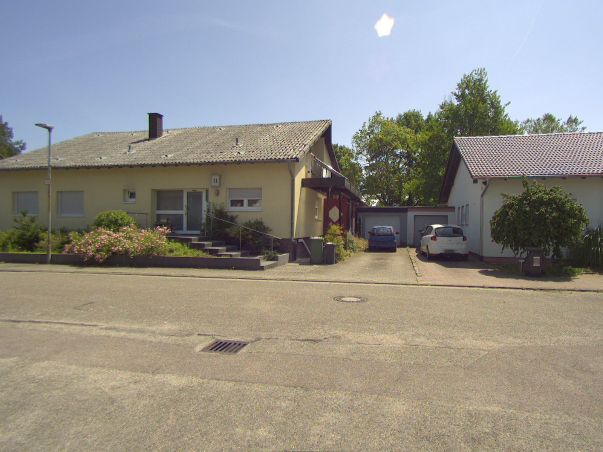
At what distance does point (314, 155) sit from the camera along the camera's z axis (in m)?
22.0

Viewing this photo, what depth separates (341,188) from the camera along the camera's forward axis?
20128 millimetres

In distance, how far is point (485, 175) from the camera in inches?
599

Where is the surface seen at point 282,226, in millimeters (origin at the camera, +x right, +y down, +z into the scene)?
(-812, 4, 15829)

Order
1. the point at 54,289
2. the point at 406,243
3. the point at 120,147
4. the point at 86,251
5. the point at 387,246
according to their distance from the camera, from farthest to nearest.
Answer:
1. the point at 406,243
2. the point at 387,246
3. the point at 120,147
4. the point at 86,251
5. the point at 54,289

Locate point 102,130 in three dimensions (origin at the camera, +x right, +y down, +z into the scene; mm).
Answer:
(-13598, -6258, 25619)

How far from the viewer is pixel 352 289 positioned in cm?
866

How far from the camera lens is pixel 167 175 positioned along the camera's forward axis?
17164 mm

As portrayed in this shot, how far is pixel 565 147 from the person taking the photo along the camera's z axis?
17254 millimetres

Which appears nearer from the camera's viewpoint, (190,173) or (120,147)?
(190,173)

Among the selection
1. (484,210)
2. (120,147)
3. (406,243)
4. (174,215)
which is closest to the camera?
(484,210)

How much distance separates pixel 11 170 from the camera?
63.7ft

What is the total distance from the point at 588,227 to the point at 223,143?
52.2 ft

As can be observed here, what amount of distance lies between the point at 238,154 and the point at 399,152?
4291cm

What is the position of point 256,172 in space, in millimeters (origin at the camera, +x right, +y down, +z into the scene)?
(-1950, -2216, 16091)

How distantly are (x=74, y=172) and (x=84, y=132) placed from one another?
8.33 metres

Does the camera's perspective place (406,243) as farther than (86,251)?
Yes

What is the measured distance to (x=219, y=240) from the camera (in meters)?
14.9

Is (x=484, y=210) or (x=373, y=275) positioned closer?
(x=373, y=275)

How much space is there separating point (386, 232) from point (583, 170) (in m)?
9.55

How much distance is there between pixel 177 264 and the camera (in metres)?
12.7

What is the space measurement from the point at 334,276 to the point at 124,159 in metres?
11.9

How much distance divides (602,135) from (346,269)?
15.4m
